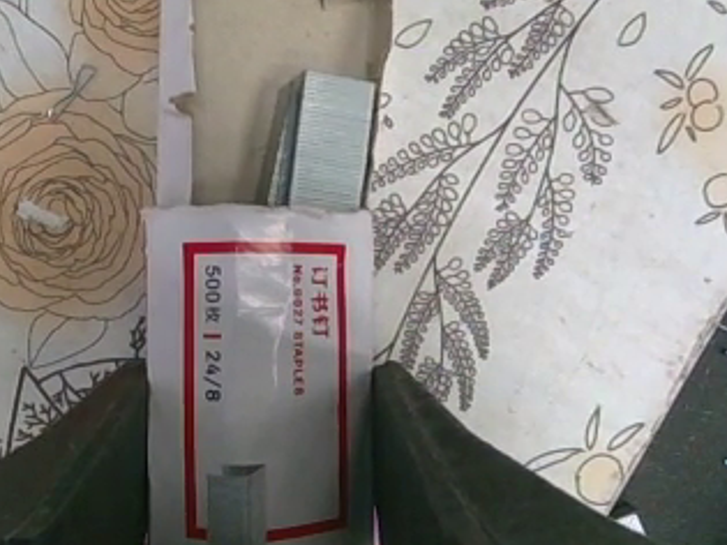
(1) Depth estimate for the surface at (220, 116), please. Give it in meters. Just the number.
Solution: 0.15
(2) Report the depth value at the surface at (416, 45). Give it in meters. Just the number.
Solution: 0.16
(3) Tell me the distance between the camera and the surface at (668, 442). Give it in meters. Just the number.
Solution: 0.17
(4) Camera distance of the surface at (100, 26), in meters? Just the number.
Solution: 0.16
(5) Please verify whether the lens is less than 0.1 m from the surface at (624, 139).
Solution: no
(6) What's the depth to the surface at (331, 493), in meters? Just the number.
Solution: 0.13
